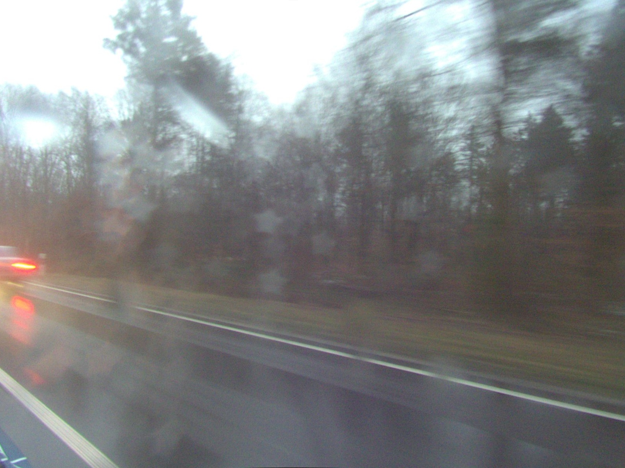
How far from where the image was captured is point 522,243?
42.6ft

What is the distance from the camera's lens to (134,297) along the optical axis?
11.1 meters

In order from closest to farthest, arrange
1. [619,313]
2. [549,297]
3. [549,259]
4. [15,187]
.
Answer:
[549,297] → [549,259] → [619,313] → [15,187]

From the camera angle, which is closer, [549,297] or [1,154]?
[549,297]

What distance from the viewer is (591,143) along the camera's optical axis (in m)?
10.3

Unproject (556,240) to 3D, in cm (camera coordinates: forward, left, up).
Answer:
(1442, -874, -21)

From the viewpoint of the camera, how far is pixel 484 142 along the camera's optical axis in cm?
1043

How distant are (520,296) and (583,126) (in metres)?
3.88

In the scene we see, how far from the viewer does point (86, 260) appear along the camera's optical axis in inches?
974

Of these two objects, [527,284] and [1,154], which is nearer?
[527,284]

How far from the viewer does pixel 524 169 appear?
10190 mm

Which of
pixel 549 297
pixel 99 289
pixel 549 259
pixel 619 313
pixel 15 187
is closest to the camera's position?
pixel 549 297

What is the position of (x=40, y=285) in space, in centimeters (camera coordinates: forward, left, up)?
(1123, 809, -148)

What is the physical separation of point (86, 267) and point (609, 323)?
26.2 meters

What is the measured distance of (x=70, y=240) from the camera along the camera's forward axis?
26.5 metres

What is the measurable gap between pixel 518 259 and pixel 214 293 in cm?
1064

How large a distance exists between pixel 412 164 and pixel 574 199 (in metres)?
6.15

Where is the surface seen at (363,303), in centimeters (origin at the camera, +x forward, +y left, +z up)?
(1593, -206, -273)

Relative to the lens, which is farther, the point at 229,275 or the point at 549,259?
the point at 229,275

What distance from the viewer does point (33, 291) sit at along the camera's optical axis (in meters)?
11.6

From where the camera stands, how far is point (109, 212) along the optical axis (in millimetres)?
29487

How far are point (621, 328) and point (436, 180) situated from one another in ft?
22.3

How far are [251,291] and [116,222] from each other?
77.8ft
